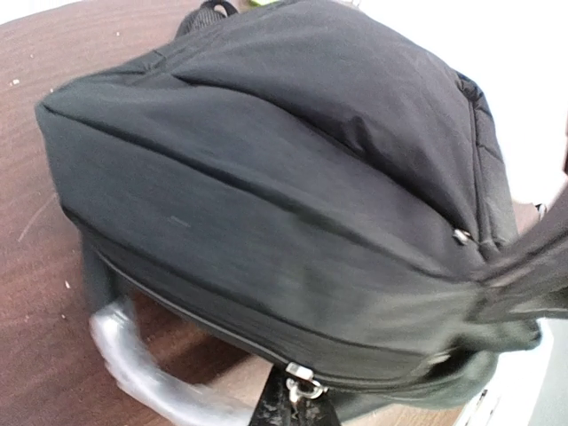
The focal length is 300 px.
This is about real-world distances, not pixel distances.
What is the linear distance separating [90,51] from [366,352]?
1.250ft

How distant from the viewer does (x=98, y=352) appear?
14.9cm

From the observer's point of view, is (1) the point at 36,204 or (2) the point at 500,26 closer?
(1) the point at 36,204

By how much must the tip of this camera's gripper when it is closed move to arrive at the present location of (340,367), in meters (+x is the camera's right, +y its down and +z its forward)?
(0.015, -0.003, -0.001)

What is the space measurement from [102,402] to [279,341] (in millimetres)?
139

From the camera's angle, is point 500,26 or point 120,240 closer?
point 120,240

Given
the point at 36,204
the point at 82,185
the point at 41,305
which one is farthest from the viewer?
the point at 36,204

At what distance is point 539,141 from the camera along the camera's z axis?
491 millimetres

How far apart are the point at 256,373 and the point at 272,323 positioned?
11.2cm

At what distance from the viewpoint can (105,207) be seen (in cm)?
11.3

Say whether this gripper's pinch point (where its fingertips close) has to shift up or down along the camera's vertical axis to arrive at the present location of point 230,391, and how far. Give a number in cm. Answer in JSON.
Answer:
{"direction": "down", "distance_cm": 5.8}

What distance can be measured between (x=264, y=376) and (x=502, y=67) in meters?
0.74

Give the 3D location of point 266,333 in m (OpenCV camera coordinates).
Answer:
(-0.008, 0.038, 0.096)

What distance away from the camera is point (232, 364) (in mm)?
180

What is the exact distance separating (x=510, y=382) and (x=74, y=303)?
17.78 inches

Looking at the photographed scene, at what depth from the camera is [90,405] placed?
0.13 metres

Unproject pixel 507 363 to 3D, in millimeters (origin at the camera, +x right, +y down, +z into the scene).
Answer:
(268, 175, 276)

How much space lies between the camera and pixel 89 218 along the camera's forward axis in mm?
110

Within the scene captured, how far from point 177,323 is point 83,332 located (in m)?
0.06

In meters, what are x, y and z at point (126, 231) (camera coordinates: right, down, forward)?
(-0.068, 0.004, 0.110)

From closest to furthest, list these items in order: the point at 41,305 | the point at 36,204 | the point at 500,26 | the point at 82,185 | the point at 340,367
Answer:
the point at 340,367, the point at 82,185, the point at 41,305, the point at 36,204, the point at 500,26

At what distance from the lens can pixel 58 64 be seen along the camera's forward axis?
225mm

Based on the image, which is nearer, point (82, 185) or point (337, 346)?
point (337, 346)

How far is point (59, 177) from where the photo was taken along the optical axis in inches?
4.46

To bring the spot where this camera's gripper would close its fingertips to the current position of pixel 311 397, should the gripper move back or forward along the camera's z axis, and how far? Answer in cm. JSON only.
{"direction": "back", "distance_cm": 2.2}

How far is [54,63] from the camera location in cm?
22.4

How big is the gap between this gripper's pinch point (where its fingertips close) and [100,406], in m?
0.14
